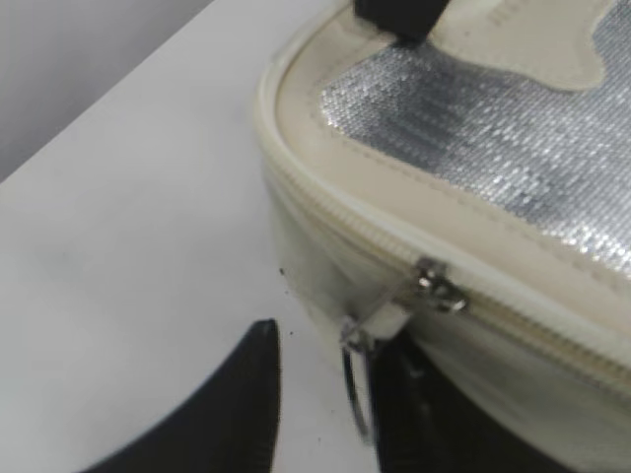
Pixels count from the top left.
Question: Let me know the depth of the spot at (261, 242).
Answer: 269 millimetres

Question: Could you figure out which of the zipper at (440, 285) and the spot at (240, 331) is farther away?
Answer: The spot at (240, 331)

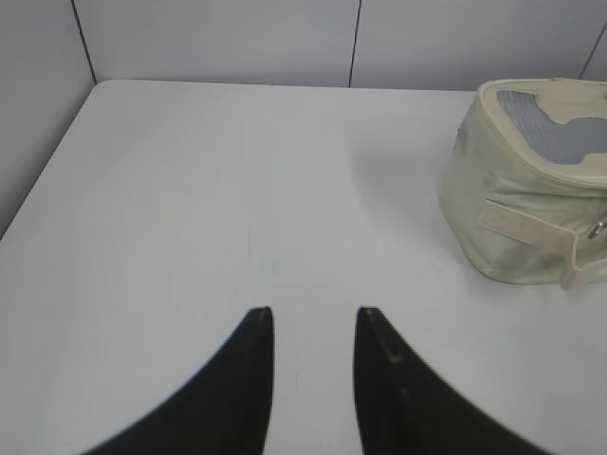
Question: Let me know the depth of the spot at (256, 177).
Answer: 558 millimetres

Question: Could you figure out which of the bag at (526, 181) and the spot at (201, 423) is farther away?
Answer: The bag at (526, 181)

